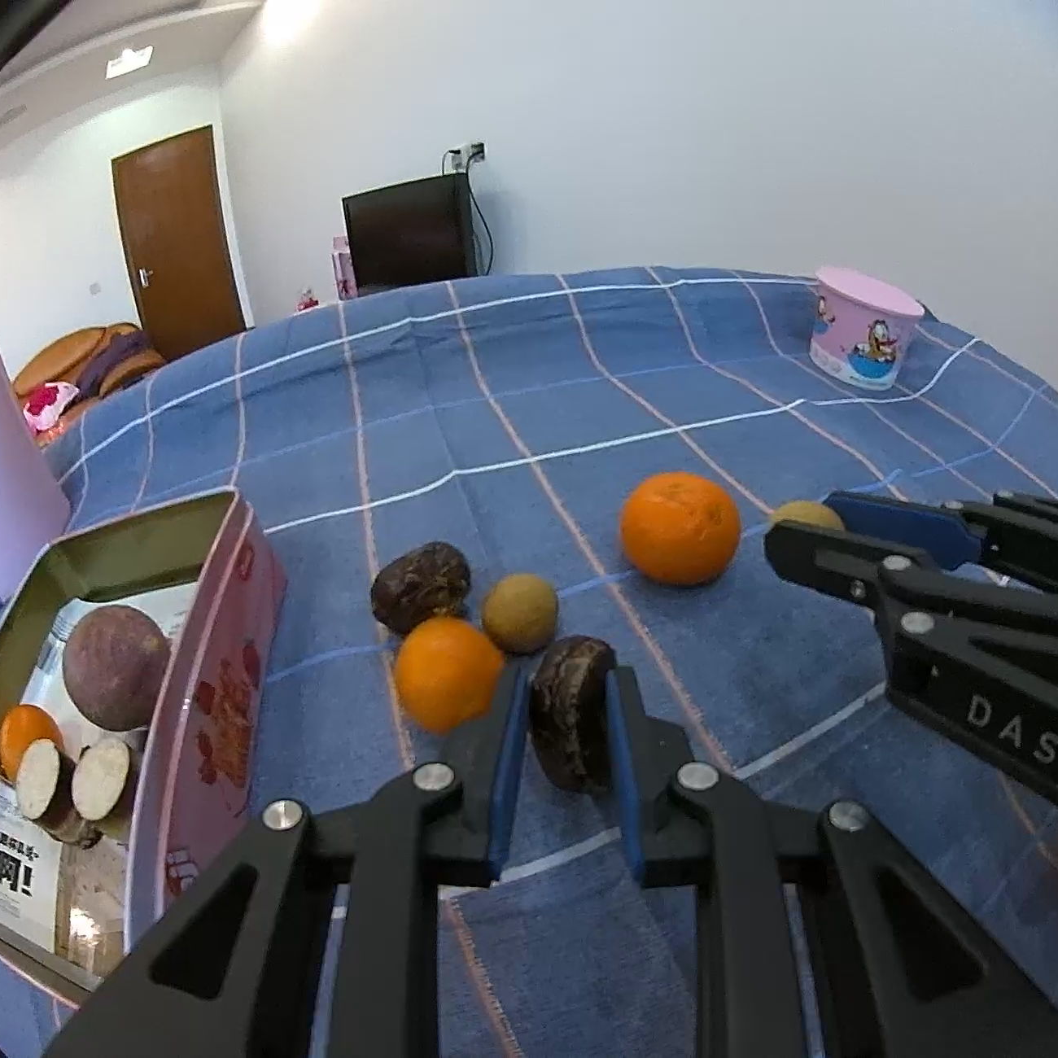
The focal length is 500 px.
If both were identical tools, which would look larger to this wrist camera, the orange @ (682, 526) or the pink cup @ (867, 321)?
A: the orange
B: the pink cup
A
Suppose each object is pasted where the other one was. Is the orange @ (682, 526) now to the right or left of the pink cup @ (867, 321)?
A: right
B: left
A
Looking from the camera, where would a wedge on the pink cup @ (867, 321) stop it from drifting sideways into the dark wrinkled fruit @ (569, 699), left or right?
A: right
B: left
B
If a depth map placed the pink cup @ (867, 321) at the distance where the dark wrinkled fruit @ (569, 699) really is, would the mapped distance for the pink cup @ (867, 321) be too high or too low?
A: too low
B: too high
A
